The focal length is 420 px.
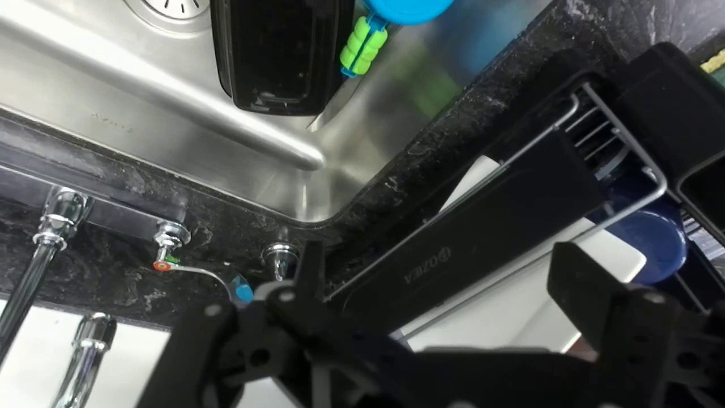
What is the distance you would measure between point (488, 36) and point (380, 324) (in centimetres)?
30.8

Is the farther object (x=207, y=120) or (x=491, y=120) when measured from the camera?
(x=207, y=120)

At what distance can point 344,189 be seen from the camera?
54.7 cm

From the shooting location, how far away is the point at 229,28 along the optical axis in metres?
0.432

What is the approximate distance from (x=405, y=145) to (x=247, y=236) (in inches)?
9.00

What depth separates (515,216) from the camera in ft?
1.176

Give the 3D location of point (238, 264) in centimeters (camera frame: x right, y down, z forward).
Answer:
(-16.8, 7.9, 56.3)

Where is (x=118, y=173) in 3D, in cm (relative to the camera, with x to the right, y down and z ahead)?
(-25.8, -3.5, 44.2)

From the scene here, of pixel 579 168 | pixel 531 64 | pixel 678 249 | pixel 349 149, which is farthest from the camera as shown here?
pixel 349 149

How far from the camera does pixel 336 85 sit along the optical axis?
20.50 inches

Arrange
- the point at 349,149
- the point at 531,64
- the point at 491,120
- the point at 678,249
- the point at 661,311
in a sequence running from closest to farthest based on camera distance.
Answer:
the point at 661,311 → the point at 678,249 → the point at 531,64 → the point at 491,120 → the point at 349,149

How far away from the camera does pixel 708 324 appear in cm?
11.1

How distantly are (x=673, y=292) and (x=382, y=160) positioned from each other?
0.370 meters

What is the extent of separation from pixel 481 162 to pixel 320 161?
25.8 cm

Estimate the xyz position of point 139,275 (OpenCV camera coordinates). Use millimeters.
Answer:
(-261, 80, 486)

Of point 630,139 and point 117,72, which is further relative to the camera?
point 117,72

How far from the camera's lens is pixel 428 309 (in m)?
0.390

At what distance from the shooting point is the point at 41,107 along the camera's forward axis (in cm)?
42.2

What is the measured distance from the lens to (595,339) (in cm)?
13.2

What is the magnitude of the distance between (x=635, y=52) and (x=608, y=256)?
0.670 feet

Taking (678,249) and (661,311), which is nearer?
(661,311)

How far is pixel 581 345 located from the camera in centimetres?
34.4
